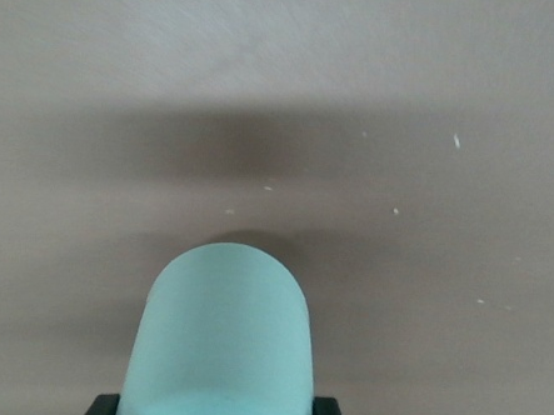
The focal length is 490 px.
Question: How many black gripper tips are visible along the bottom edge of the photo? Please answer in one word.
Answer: Two

Question: Find the distance between the mint cup near 216,374 and the camera. Answer in centimeters.
Answer: 12.7 cm

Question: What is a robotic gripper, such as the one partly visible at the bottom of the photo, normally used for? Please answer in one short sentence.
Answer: It is normally used for grasping and holding objects.

Question: Quick check: how far is the spot at 463,258 from the mint cup near 216,374? Answer in centimeters.
Answer: 14.8 cm

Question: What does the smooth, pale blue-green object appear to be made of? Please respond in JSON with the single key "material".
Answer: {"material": "plastic"}

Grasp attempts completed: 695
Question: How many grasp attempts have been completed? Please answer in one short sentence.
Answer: A total of 695 grasp attempts have been completed.

